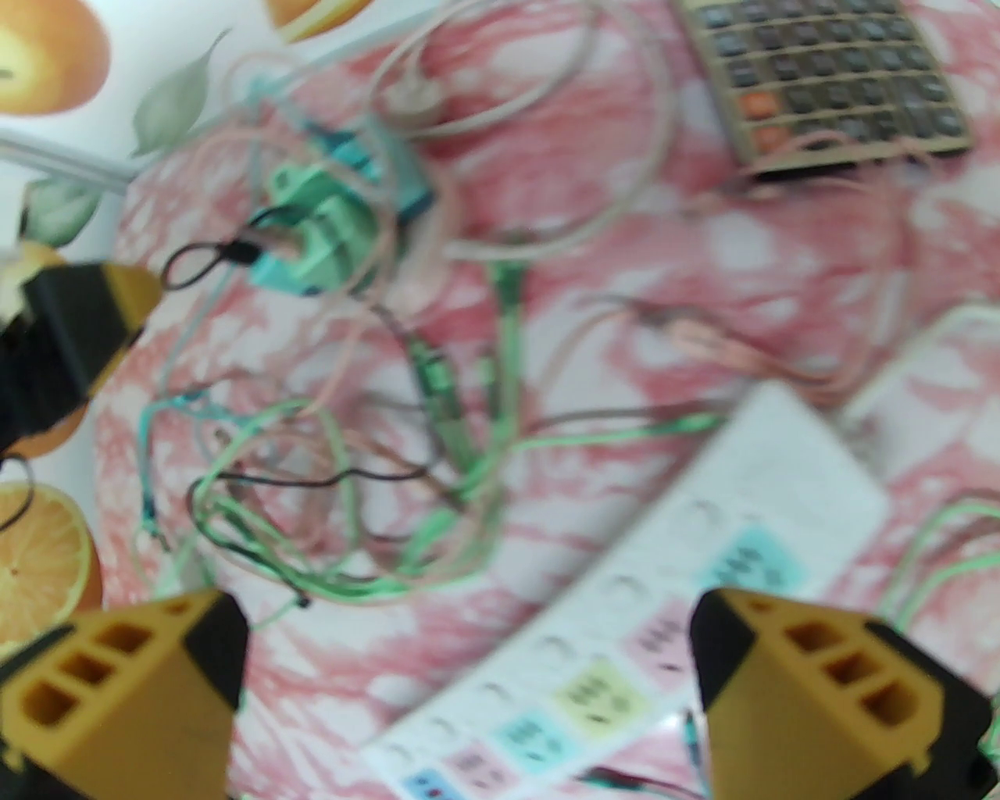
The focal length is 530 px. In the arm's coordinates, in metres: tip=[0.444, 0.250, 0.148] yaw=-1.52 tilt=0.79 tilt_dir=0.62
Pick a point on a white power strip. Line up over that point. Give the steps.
White power strip: at (701, 548)
Going straight down, the gripper lands at: (618, 547)
Gap right in the image ≈ 0.034 m
Gap up in the image ≈ -0.001 m
Image right, in the arm's axes = (cos(yaw), sin(yaw)) = (cos(-1.52), sin(-1.52)) = (0.051, -0.999)
Image up, in the arm's axes = (-sin(yaw), cos(yaw)) = (0.999, 0.051)
Move = gap right * image right + gap up * image up = 0.034 * (0.051, -0.999) + (-0.001) * (0.999, 0.051) = (0.001, -0.034) m
New position = tip + move = (0.444, 0.250) + (0.001, -0.034) = (0.445, 0.216) m
Length of the move = sqrt(0.001^2 + (-0.034)^2) = 0.034 m
Already lined up (within 0.02 m)? 0.034 >= 0.02, so no
